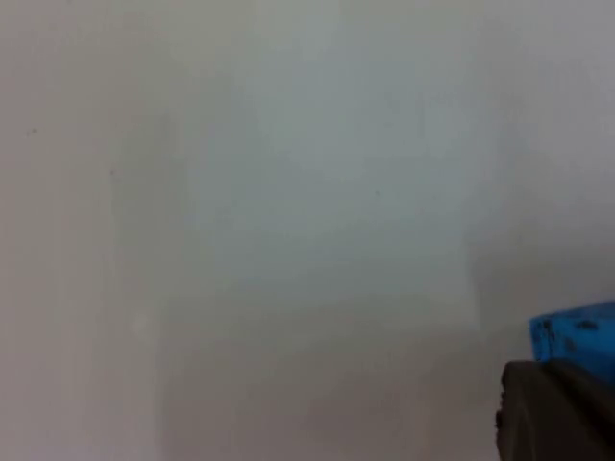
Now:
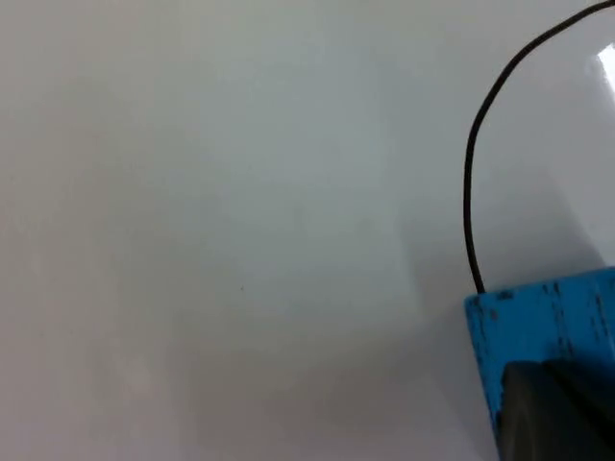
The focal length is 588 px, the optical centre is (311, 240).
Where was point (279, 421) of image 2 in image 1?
out of view
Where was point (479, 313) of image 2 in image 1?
moved
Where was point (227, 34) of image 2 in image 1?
out of view
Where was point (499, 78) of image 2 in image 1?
out of view
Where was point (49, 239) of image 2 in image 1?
[486, 213]
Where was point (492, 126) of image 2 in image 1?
out of view
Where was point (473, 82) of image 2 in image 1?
out of view
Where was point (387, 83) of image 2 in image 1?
out of view
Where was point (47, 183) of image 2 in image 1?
[487, 162]
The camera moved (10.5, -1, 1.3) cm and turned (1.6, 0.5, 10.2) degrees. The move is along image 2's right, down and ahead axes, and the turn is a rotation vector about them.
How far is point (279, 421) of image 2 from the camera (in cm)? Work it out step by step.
Match in image 1: out of view, so can't triangulate
Depth ≈ 14.5 cm
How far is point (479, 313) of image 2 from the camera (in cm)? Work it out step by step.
Match in image 1: it moved, so can't triangulate
Depth ≈ 15.4 cm
